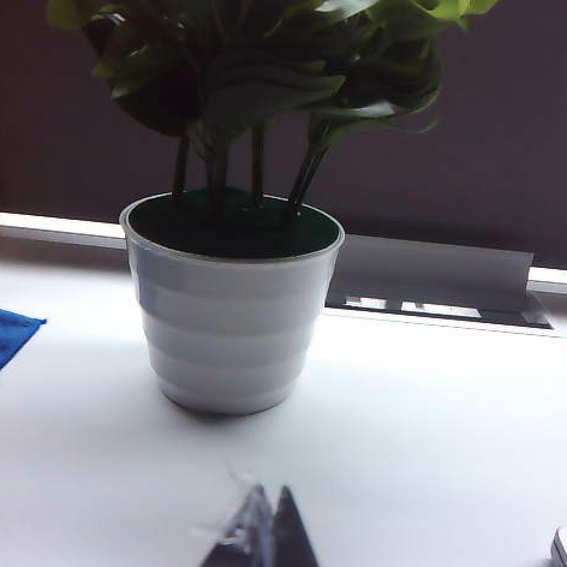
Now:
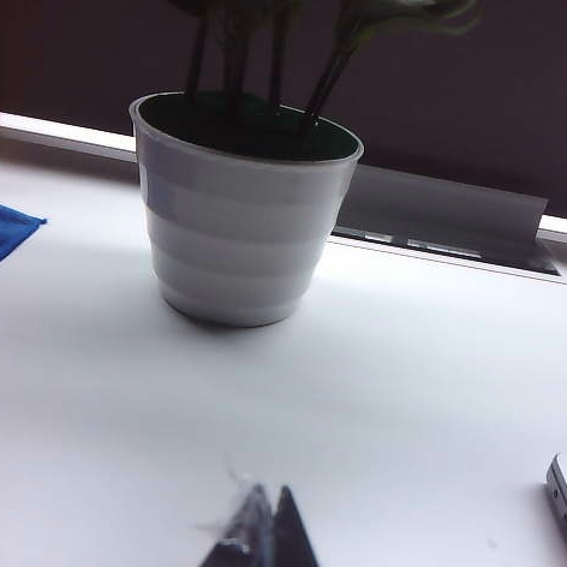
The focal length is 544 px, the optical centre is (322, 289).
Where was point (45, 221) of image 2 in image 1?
[45, 321]
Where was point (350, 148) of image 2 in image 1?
[331, 236]
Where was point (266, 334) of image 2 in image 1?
[263, 419]
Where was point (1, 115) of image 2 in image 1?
[1, 215]
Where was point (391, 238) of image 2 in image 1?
[384, 303]
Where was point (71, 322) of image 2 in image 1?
[72, 426]
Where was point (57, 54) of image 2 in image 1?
[52, 156]
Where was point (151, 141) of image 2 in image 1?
[142, 250]
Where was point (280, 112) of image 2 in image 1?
[263, 204]
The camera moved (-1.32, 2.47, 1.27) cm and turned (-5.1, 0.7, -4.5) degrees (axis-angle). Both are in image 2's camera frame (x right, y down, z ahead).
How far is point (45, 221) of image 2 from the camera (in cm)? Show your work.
Match in image 1: (45, 321)
Lens distortion: small
Corrected for the turn = (45, 321) rotated by (5.1, -0.7, 4.5) degrees = (37, 250)
Disparity in y = 250 - 221 = 29 px
Pixels from centre = 250 - 289 = -39 px
Depth = (focal length * move down - pixels from centre * move ahead) / disparity = (544 * 2.47 - (-39) * 1.27) / 29 = (1343.68 - (-49.53)) / 29 = 1393.21 / 29 = 48.0 cm
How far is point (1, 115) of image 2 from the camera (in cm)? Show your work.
Match in image 1: (1, 215)
Lens distortion: small
Corrected for the turn = (1, 215) rotated by (5.1, -0.7, 4.5) degrees = (-5, 138)
Disparity in y = 138 - 115 = 23 px
Pixels from centre = 138 - 289 = -151 px
Depth = (focal length * move down - pixels from centre * move ahead) / disparity = (544 * 2.47 - (-151) * 1.27) / 23 = (1343.68 - (-191.77)) / 23 = 1535.45 / 23 = 66.8 cm
